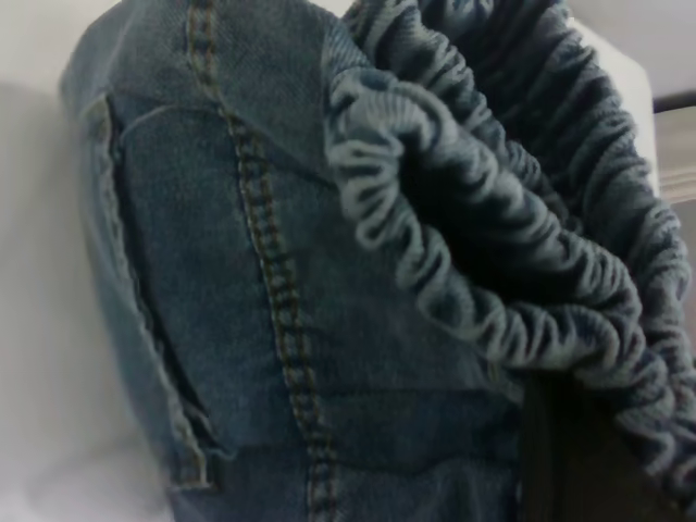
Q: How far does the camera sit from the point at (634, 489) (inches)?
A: It's roughly 3.6 in from the lens.
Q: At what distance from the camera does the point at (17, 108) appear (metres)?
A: 0.305 m.
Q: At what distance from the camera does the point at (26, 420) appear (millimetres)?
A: Around 293 mm.
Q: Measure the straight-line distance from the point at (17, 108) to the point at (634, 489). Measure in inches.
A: Somewhere around 12.0 in.
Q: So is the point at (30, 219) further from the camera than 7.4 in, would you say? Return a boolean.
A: true
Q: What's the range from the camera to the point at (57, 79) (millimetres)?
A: It's 319 mm away.
